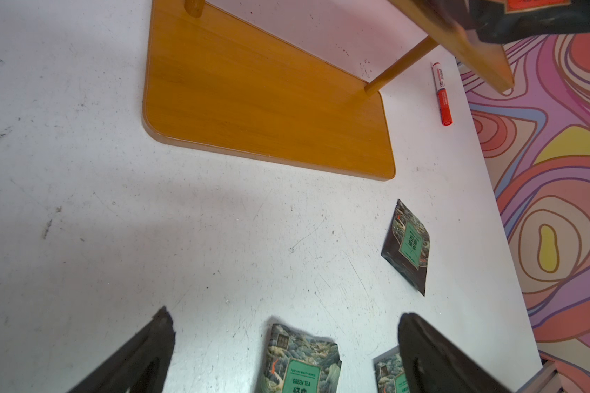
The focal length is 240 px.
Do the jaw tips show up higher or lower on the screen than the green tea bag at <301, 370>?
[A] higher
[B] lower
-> A
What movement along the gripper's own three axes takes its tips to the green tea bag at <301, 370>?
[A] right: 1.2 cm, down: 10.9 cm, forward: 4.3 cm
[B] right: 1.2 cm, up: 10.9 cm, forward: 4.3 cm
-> A
